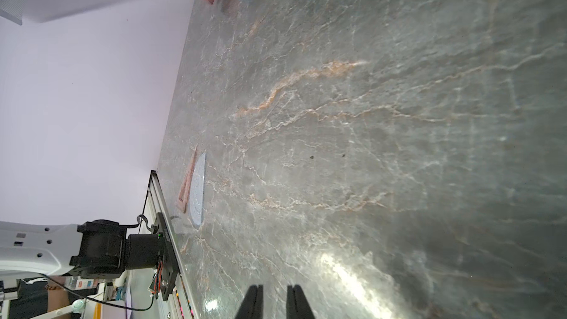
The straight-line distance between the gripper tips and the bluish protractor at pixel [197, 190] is 28 cm.
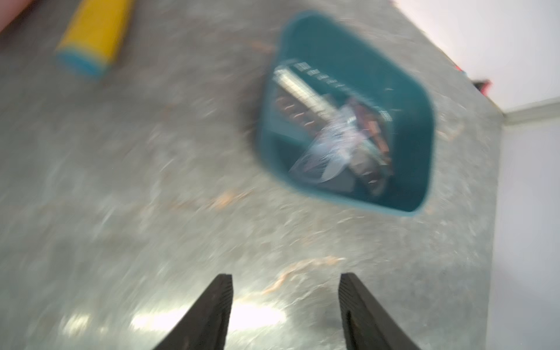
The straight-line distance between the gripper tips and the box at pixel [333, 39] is 22 cm.
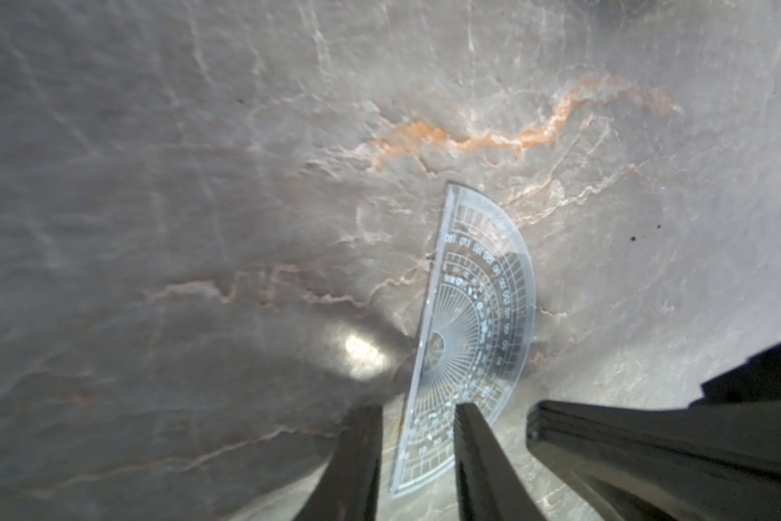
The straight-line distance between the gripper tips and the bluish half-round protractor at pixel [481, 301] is 4 cm.
